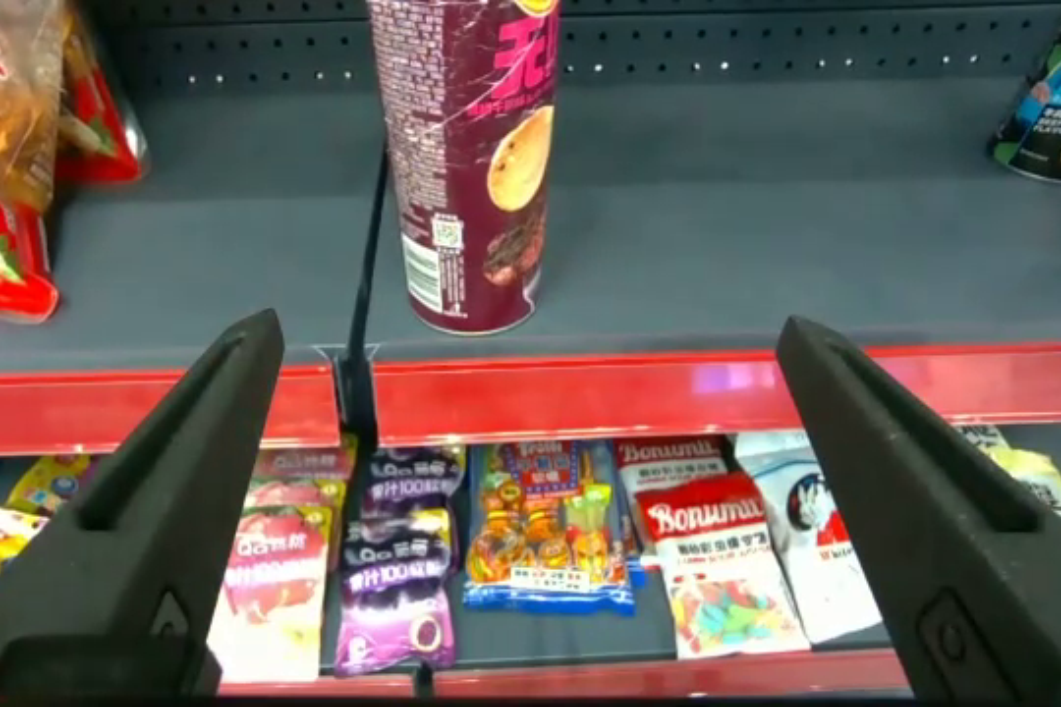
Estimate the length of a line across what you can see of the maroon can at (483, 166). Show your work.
Actual span ≈ 6.3 cm
Edges: (390, 166), (549, 166)
Span in pixels = 549 - 390 = 159 px
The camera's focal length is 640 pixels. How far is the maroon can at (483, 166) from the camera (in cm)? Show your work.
Depth = focal length × actual span / span in pixels = 640 × 6.3 / 159 = 25.4 cm
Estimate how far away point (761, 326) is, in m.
0.304
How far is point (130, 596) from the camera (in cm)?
6.7
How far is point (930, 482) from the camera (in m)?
0.085
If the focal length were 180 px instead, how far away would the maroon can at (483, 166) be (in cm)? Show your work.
Depth = focal length × actual span / span in pixels = 180 × 6.3 / 159 = 7.1 cm
